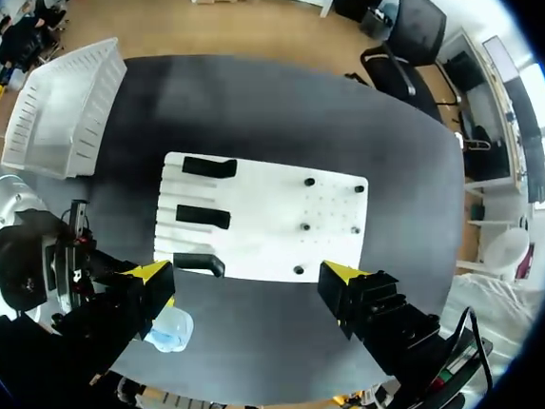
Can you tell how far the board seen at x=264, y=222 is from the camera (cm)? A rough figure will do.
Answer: roughly 26 cm
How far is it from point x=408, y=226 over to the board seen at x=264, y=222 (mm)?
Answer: roughly 264 mm
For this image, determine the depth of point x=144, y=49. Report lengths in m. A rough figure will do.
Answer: roughly 0.90 m
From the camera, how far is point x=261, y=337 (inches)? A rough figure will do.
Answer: roughly 10 in
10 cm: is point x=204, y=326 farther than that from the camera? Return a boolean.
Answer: true
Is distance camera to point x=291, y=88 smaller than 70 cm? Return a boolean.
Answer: true
